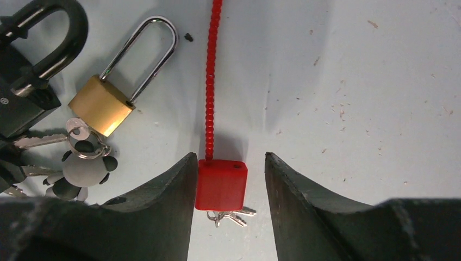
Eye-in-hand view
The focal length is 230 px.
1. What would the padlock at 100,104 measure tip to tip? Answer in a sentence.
At full length, the padlock at 100,104 measures close to 3.1 in.
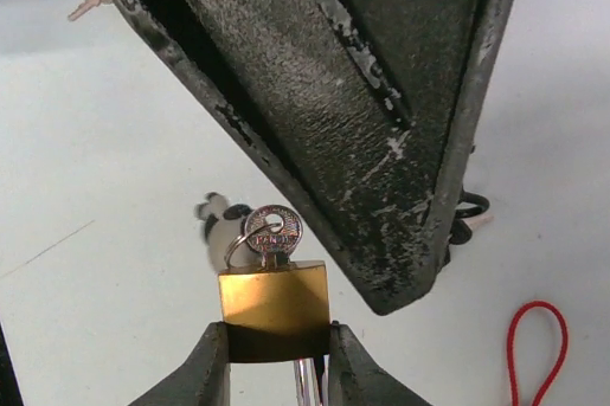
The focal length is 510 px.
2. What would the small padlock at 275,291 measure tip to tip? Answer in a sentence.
At full length, the small padlock at 275,291 measures close to 1.7 in.
